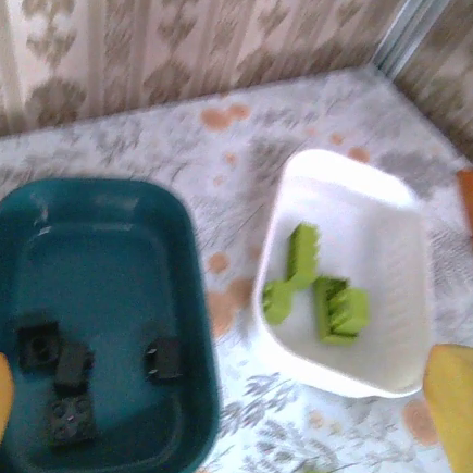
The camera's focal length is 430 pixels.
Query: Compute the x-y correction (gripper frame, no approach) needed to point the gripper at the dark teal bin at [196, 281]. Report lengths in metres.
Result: 0.012 m left, 0.125 m down
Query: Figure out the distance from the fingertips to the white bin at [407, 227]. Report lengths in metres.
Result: approx. 0.428 m
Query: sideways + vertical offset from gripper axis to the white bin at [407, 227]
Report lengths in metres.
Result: 0.215 m right, 0.141 m down
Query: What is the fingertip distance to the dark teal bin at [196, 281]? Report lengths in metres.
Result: approx. 0.251 m
